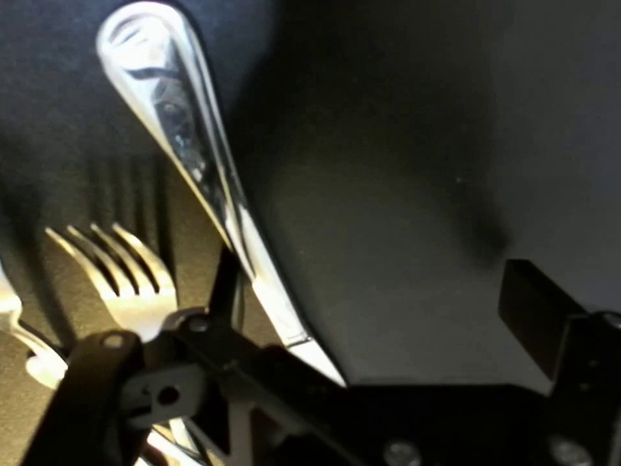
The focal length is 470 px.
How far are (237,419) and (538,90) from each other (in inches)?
4.41

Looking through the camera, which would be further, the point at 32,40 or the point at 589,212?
the point at 589,212

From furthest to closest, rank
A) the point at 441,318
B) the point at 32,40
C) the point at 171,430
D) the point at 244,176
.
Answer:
the point at 171,430
the point at 441,318
the point at 244,176
the point at 32,40

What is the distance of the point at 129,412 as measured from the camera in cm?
9.9

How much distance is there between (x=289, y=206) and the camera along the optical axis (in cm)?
14.3

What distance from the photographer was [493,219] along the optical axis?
0.15m

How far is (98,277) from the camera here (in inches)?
5.96

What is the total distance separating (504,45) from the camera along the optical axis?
121 millimetres

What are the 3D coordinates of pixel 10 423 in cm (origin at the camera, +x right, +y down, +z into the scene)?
(-12.5, 7.9, 19.2)

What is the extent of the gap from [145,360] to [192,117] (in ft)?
0.20

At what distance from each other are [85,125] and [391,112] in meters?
0.08

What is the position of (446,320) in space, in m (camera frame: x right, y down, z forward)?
(0.051, 0.033, 0.182)

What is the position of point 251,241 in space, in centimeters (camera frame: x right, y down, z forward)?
(-1.8, 0.3, 14.7)

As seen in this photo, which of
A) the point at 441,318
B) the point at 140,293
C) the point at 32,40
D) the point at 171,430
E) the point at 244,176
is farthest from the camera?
the point at 171,430

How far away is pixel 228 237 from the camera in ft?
0.47

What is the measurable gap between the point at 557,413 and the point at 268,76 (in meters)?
0.09

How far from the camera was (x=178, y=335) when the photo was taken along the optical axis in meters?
0.11

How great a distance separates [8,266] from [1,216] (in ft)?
0.06

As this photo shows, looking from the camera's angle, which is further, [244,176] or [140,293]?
[140,293]

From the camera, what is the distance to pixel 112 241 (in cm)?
14.4

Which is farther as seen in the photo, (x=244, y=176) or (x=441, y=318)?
(x=441, y=318)

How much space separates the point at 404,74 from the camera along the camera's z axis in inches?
4.84

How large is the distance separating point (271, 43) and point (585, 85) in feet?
0.28
